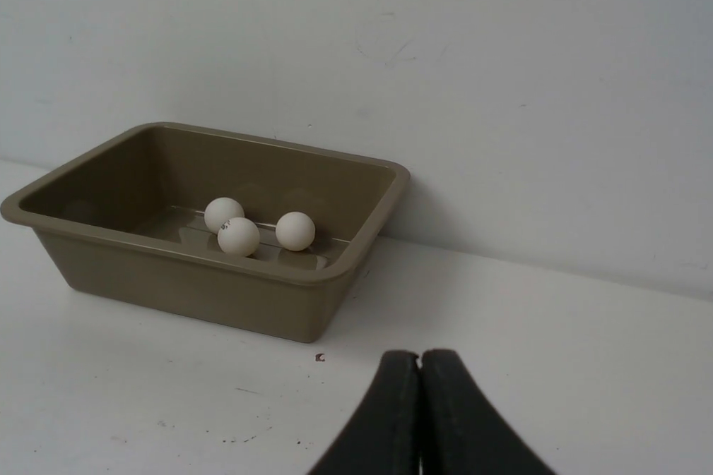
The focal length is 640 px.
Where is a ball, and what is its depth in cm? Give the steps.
Position in the image: (295, 229)
Opposite edges: (275, 231), (314, 231)
Size in pixels = 314 - 275 = 39 px
Actual size ≈ 3.9 cm
Distance from the camera = focal length · actual size / size in pixels = 640 · 3.9 / 39 = 64.0 cm
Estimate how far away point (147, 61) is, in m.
0.686
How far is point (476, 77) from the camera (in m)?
0.599
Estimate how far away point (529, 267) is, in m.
0.675
